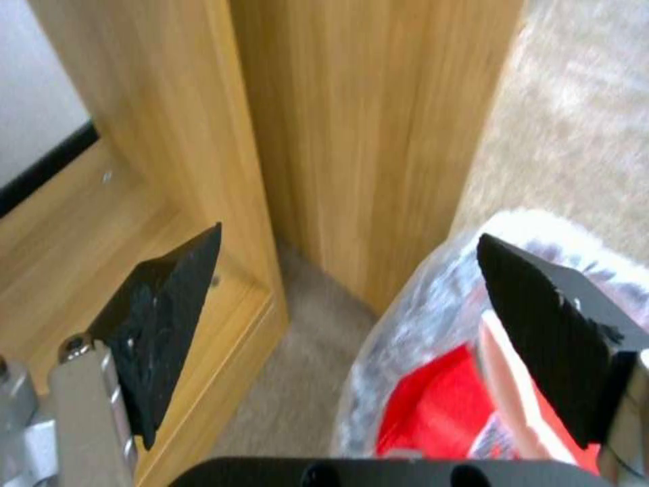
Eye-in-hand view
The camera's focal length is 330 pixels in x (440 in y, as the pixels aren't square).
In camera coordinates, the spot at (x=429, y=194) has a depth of 31.8 centimeters.
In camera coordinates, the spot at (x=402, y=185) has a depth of 33.4 centimeters.
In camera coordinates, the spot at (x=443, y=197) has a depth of 31.2 centimeters.
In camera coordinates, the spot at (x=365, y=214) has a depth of 39.2 centimeters.
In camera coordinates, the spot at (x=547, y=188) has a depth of 64.4 centimeters.
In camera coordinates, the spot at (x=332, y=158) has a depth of 38.0 centimeters.
